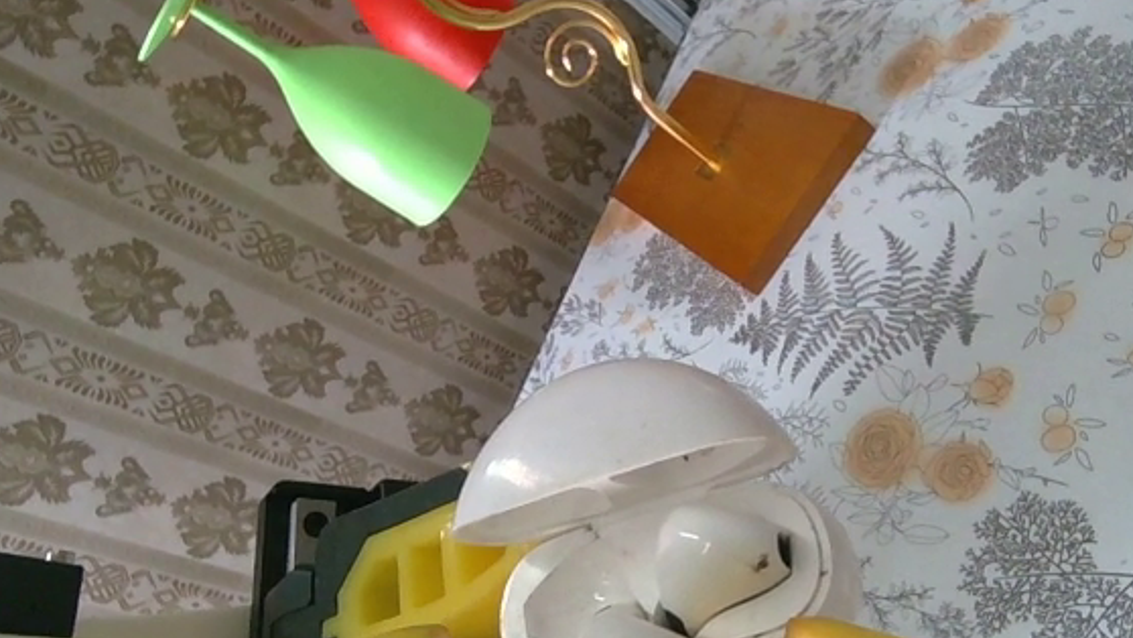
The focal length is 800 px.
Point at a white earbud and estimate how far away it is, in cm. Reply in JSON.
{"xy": [721, 557], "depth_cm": 9.2}
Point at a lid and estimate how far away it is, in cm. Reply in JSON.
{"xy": [624, 435], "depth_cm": 9.5}
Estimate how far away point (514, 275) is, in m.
0.742
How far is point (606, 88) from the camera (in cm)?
77.0
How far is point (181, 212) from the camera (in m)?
0.593
